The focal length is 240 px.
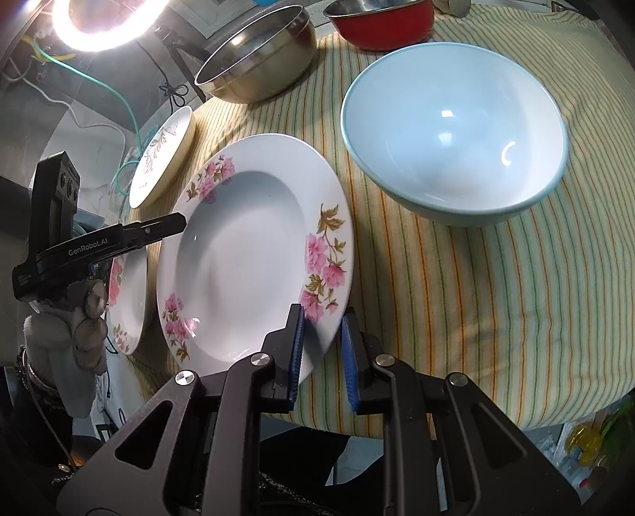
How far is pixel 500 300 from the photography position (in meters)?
0.102

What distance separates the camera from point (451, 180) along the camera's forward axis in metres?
0.116

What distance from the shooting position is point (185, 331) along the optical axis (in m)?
0.178

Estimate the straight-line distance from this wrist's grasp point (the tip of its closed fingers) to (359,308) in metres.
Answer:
0.025

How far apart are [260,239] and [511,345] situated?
0.179 meters

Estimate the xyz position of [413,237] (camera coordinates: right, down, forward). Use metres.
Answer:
(0.054, -0.008, 0.133)

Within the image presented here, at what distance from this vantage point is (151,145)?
34.2 cm

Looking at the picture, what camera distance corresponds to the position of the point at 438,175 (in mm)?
119

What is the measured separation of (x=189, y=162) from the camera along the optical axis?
0.905ft

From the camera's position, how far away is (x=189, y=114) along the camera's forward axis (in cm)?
29.1

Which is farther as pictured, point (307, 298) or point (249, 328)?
point (249, 328)

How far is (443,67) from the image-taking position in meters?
0.097

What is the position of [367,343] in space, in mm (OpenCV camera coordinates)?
(19, 36, 90)

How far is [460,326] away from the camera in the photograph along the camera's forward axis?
0.110 m

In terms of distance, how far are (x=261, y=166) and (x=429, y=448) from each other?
183mm

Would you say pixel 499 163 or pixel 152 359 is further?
pixel 152 359

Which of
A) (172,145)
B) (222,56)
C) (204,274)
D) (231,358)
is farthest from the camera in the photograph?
(172,145)

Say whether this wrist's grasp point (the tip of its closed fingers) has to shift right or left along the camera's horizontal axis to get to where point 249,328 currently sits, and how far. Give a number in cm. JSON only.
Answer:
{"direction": "left", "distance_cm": 5.0}

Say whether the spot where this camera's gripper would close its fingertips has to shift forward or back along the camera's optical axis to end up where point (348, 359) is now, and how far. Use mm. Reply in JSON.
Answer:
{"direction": "back", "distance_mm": 43}

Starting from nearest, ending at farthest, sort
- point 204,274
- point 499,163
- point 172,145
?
point 499,163
point 204,274
point 172,145

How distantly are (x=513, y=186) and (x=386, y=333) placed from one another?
0.340 ft

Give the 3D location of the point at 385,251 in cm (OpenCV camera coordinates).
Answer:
(3.9, 0.0, 13.9)

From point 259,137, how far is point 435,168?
131 mm

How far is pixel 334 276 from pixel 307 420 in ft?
0.336

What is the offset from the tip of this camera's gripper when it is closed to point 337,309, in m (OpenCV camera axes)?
(0.008, -0.009, -0.014)

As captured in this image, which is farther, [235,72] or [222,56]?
[222,56]

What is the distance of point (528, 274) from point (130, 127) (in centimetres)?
89.8
